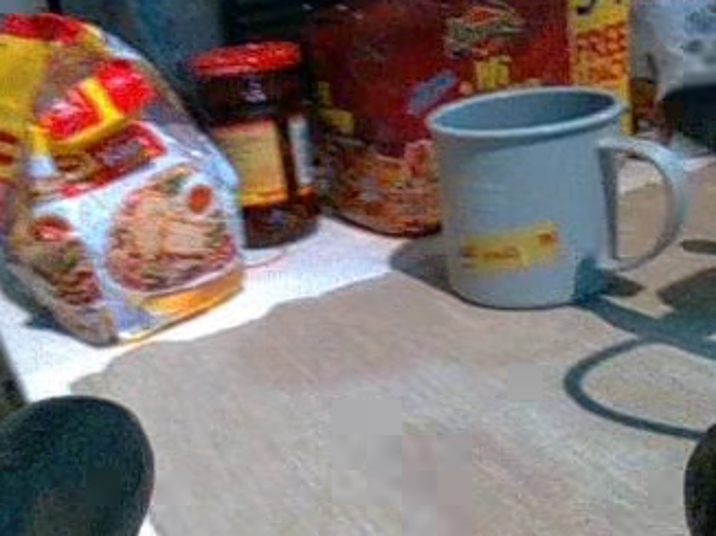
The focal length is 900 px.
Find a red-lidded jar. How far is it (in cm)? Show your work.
Location: (247, 84)
Opposite edges: (241, 45), (290, 241)
Span in the image = √((290 − 241)² + (241 − 45)²) = 202 px
Physical span ≈ 11.2 cm
Distance = focal length × physical span / span in the image = 900 × 11.2 / 202 = 49.9 cm
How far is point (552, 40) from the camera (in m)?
0.49
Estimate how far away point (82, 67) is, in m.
0.40
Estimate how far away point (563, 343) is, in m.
0.36
